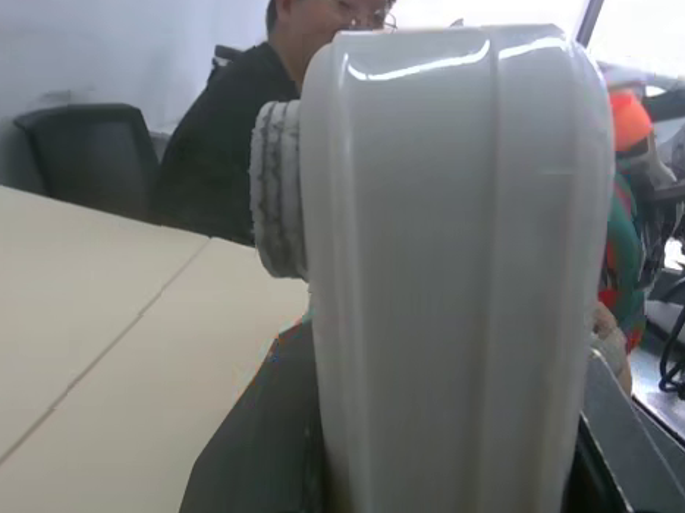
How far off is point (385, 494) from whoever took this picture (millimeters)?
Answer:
60 millimeters
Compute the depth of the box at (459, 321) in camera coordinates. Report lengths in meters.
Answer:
0.058 meters
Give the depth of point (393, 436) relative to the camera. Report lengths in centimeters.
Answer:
5.9 centimeters
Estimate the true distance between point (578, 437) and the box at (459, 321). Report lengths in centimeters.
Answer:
1.9 centimeters
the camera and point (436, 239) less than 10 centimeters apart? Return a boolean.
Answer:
true
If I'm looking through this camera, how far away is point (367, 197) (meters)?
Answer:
0.058 meters
